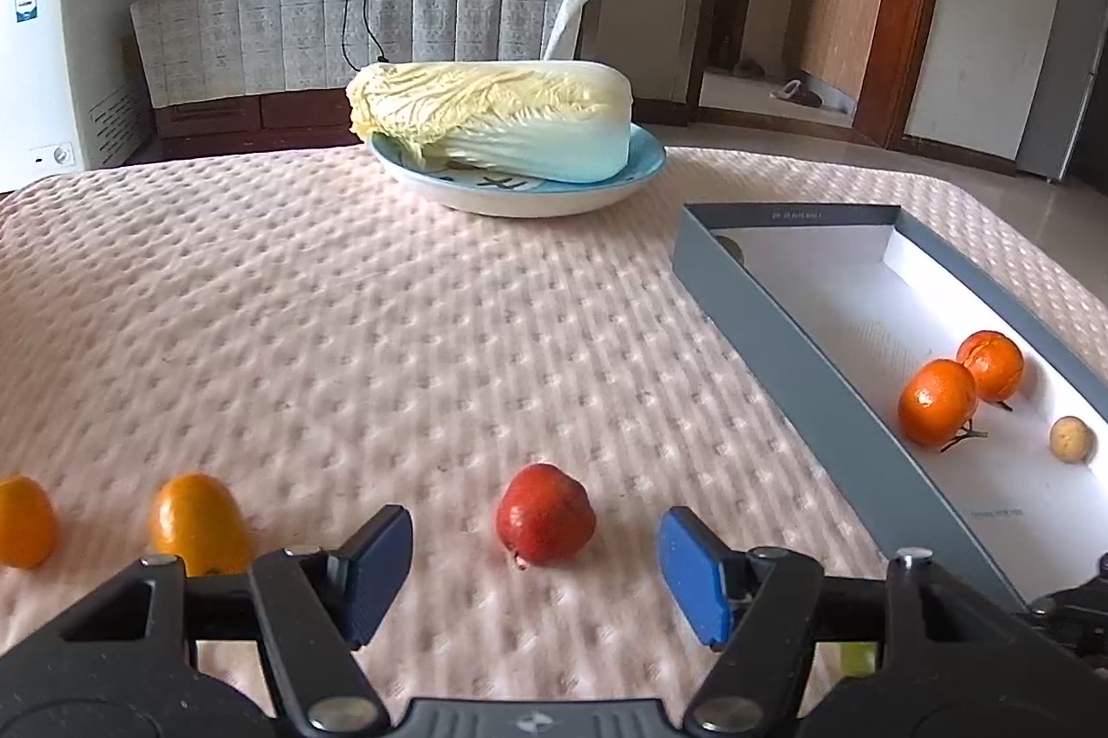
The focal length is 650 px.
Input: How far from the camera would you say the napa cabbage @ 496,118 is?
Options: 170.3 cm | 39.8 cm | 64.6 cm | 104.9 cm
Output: 39.8 cm
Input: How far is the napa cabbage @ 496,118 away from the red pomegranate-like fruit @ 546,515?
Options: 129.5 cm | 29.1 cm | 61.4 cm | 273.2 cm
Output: 29.1 cm
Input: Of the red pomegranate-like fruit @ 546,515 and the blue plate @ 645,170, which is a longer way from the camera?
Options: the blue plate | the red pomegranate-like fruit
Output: the blue plate
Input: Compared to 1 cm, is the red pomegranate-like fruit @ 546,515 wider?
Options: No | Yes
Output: Yes
